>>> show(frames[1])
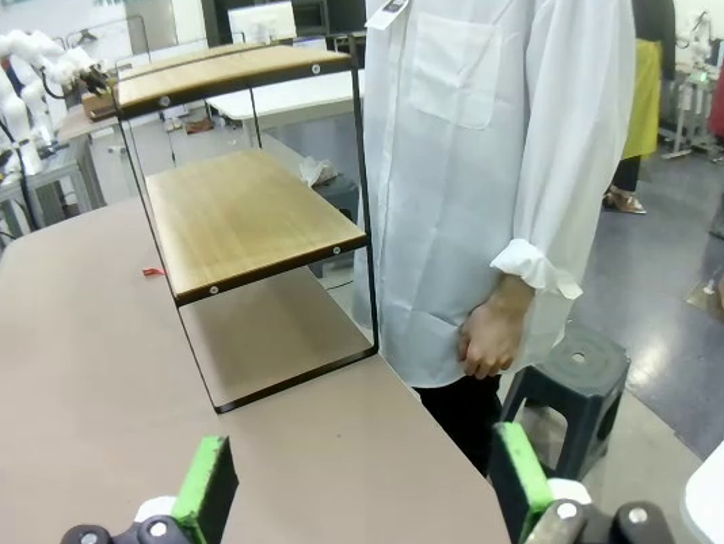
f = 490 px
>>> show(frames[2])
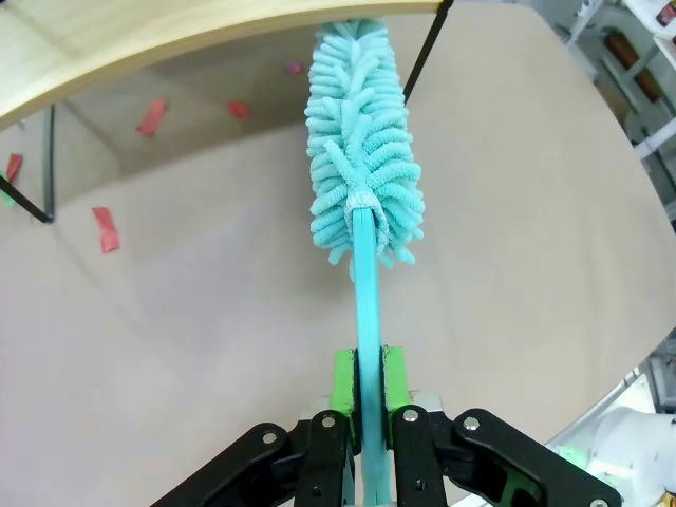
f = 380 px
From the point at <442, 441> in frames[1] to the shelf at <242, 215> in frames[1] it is 34 cm.
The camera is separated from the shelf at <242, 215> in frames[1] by 56 cm.
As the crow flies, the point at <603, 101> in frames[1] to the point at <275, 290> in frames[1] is 51 cm.
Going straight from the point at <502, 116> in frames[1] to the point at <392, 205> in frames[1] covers 22 cm.
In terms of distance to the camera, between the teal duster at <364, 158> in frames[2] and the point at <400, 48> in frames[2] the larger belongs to the point at <400, 48> in frames[2].
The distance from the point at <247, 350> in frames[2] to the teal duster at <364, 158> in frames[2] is 21 cm.
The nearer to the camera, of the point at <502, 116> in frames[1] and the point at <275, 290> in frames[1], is the point at <502, 116> in frames[1].
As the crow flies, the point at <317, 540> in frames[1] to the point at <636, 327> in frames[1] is 182 cm.
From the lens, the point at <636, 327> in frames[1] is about 178 cm away.
